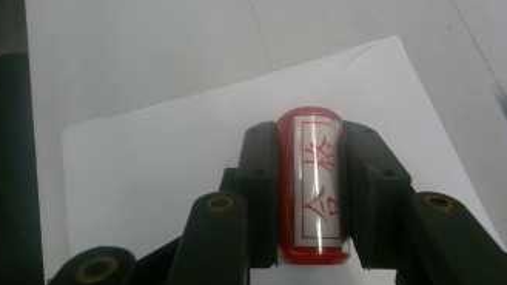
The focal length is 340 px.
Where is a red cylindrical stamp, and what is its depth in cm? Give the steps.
Pixel: (312, 196)
Endpoints: (312, 107), (314, 264)
Size in the image = sqrt((314 - 312)**2 + (264 - 107)**2) = 157 px
True size ~ 4.1 cm
Depth = focal length * true size / size in the image = 340 * 4.1 / 157 = 8.9 cm
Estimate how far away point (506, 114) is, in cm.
14.1
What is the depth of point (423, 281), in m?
0.064
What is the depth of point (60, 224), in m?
0.131
